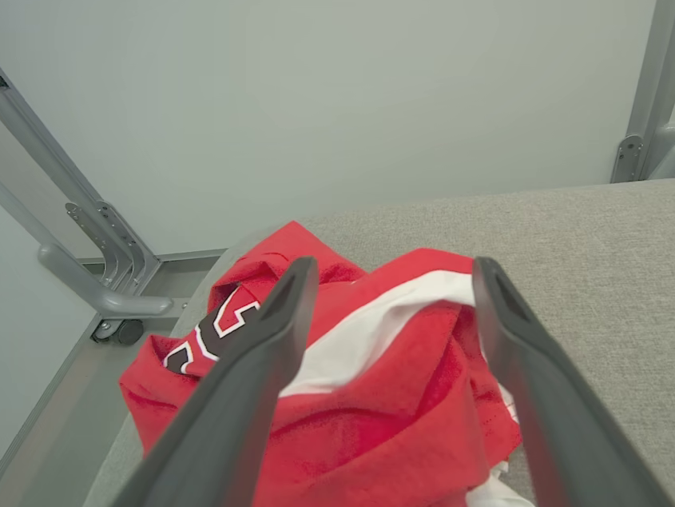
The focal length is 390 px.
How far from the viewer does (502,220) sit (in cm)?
32.3

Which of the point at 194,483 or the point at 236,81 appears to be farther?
the point at 236,81

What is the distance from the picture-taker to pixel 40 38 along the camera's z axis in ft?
1.985

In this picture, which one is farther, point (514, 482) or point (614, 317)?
point (614, 317)

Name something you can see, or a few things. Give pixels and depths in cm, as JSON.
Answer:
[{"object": "plain pale grey wall", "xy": [351, 78], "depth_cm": 57.0}]

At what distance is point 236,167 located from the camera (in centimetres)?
72.0

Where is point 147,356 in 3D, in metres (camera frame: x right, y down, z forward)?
(-0.111, 0.061, 0.243)

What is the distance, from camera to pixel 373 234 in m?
0.355

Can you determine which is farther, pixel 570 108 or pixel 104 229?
pixel 104 229

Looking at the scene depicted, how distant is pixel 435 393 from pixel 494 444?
0.070 meters

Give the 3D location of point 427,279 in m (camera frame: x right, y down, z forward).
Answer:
(0.034, 0.010, 0.143)

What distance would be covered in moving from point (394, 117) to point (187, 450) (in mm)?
602

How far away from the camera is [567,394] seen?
6.3 cm

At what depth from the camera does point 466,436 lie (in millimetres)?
125

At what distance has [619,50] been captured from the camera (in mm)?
475

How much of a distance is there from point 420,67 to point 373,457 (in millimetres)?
545

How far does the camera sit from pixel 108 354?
779 mm

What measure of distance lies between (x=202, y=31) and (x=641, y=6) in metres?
0.585
